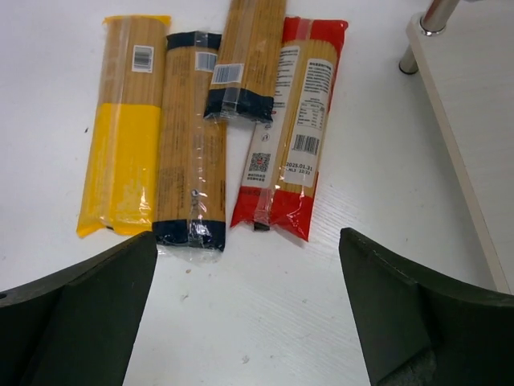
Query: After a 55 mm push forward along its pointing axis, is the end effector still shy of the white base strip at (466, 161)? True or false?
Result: True.
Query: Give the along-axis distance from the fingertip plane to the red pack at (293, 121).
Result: 216 mm.
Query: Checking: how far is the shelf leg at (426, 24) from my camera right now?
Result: 335 mm.
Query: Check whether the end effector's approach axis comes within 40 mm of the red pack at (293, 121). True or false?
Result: False.
